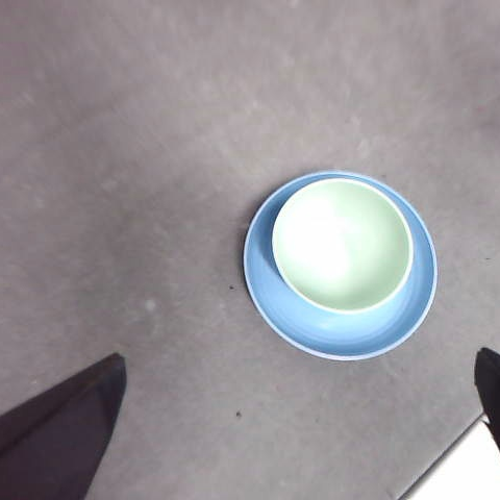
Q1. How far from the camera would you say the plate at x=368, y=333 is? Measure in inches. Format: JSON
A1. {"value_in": 18.7}

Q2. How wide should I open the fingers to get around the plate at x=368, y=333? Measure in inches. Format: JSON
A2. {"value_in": 7.8}

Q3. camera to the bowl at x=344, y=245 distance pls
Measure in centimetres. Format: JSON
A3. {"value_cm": 50.1}

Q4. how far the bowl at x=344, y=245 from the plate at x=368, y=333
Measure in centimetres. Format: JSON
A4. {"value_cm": 9.6}

